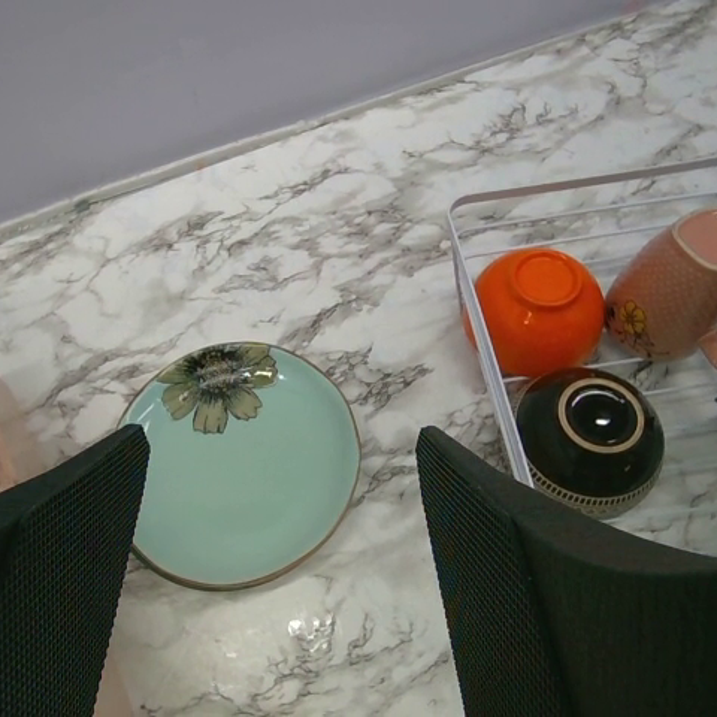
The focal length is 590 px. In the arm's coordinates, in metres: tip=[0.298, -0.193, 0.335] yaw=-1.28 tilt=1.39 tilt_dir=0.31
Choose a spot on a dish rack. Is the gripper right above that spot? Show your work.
Dish rack: at (711, 504)
Where the gripper would land: (342, 606)
Error right in the picture ≈ 0.278 m
Error up in the picture ≈ 0.067 m
Picture right, in the arm's axes = (cos(yaw), sin(yaw)) = (cos(-1.28), sin(-1.28)) = (0.287, -0.958)
Picture up, in the arm's axes = (-sin(yaw), cos(yaw)) = (0.958, 0.287)
Move = error right × picture right + error up × picture up = 0.278 × (0.287, -0.958) + 0.067 × (0.958, 0.287) = (0.144, -0.247) m
Target = tip + move = (0.298, -0.193) + (0.144, -0.247) = (0.442, -0.440) m
Distance to move = √(0.144² + (-0.247)²) = 0.286 m
Lined up (within 0.02 m)? 0.286 ≥ 0.02, so no
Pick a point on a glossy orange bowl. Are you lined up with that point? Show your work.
Glossy orange bowl: at (538, 298)
Where the gripper would land: (342, 606)
Error right in the picture ≈ 0.156 m
Error up in the picture ≈ 0.201 m
Picture right, in the arm's axes = (cos(yaw), sin(yaw)) = (cos(-1.28), sin(-1.28)) = (0.287, -0.958)
Picture up, in the arm's axes = (-sin(yaw), cos(yaw)) = (0.958, 0.287)
Move = error right × picture right + error up × picture up = 0.156 × (0.287, -0.958) + 0.201 × (0.958, 0.287) = (0.237, -0.092) m
Target = tip + move = (0.298, -0.193) + (0.237, -0.092) = (0.535, -0.285) m
Distance to move = √(0.237² + (-0.092)²) = 0.254 m
Lined up (within 0.02 m)? 0.254 ≥ 0.02, so no
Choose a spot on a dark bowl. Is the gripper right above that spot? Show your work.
Dark bowl: at (592, 433)
Where the gripper would land: (342, 606)
Error right in the picture ≈ 0.169 m
Error up in the picture ≈ 0.090 m
Picture right, in the arm's axes = (cos(yaw), sin(yaw)) = (cos(-1.28), sin(-1.28)) = (0.287, -0.958)
Picture up, in the arm's axes = (-sin(yaw), cos(yaw)) = (0.958, 0.287)
Move = error right × picture right + error up × picture up = 0.169 × (0.287, -0.958) + 0.090 × (0.958, 0.287) = (0.135, -0.136) m
Target = tip + move = (0.298, -0.193) + (0.135, -0.136) = (0.433, -0.329) m
Distance to move = √(0.135² + (-0.136)²) = 0.192 m
Lined up (within 0.02 m)? 0.192 ≥ 0.02, so no
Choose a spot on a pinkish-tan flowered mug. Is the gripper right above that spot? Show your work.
Pinkish-tan flowered mug: at (671, 298)
Where the gripper would land: (342, 606)
Error right in the picture ≈ 0.241 m
Error up in the picture ≈ 0.186 m
Picture right, in the arm's axes = (cos(yaw), sin(yaw)) = (cos(-1.28), sin(-1.28)) = (0.287, -0.958)
Picture up, in the arm's axes = (-sin(yaw), cos(yaw)) = (0.958, 0.287)
Move = error right × picture right + error up × picture up = 0.241 × (0.287, -0.958) + 0.186 × (0.958, 0.287) = (0.247, -0.177) m
Target = tip + move = (0.298, -0.193) + (0.247, -0.177) = (0.545, -0.370) m
Distance to move = √(0.247² + (-0.177)²) = 0.304 m
Lined up (within 0.02 m)? 0.304 ≥ 0.02, so no
